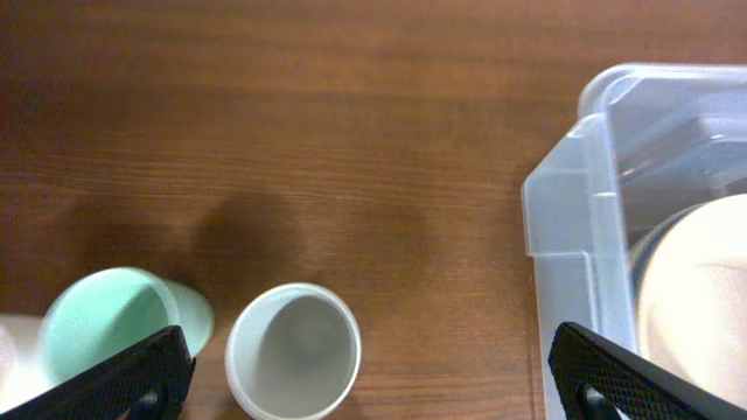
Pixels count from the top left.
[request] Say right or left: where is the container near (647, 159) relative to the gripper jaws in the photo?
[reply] right
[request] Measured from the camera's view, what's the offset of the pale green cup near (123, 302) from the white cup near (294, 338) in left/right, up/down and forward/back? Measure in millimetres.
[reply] 117 to the left, 36 up, 31 back
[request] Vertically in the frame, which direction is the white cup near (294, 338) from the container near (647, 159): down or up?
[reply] down
